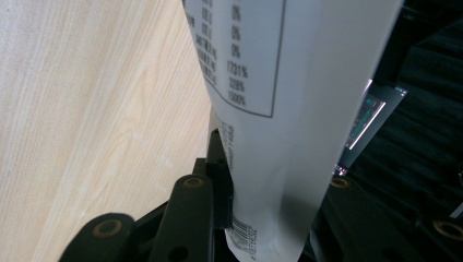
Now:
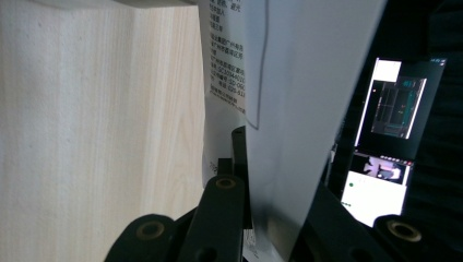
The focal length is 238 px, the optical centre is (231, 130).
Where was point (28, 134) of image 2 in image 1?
out of view
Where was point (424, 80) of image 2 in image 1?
[383, 103]
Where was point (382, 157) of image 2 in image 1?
hidden
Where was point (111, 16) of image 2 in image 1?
out of view
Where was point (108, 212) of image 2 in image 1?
[28, 152]
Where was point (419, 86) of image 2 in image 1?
[378, 108]
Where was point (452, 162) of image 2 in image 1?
[376, 178]
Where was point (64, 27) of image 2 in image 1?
out of view
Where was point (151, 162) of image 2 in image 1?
[95, 109]
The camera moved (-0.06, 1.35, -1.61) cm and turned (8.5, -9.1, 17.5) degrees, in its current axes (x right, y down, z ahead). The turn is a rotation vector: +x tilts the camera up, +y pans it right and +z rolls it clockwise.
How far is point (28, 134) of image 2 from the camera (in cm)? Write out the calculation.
Match in image 1: out of view, so can't triangulate
Depth ~ 14.8 cm
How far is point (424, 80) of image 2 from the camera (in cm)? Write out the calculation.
Match in image 1: (383, 103)
Lens distortion: small
Corrected for the turn = (383, 103) rotated by (-8.5, 9.1, -17.5) degrees = (426, 82)
Parallax in x = 426 - 424 = 2 px, too small to triangulate
Depth ~ 129.9 cm
